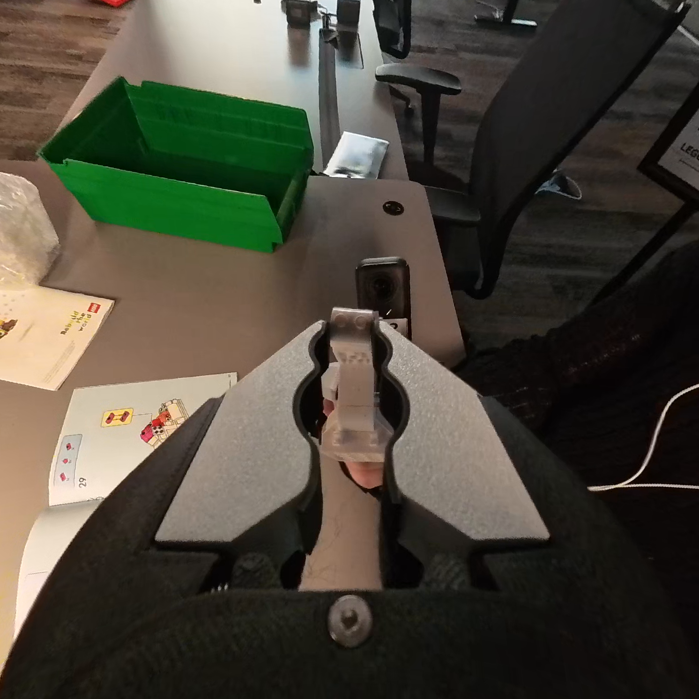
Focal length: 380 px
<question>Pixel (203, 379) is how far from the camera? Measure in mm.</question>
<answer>431 mm</answer>
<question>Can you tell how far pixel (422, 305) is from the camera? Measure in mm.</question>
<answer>522 mm</answer>
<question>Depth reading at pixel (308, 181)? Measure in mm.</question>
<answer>651 mm</answer>
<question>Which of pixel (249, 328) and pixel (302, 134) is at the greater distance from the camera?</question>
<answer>pixel (302, 134)</answer>
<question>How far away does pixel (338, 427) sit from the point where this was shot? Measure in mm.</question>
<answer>165 mm</answer>
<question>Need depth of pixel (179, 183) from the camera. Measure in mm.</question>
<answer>460 mm</answer>
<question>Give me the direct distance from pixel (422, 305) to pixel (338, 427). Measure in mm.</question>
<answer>384 mm</answer>
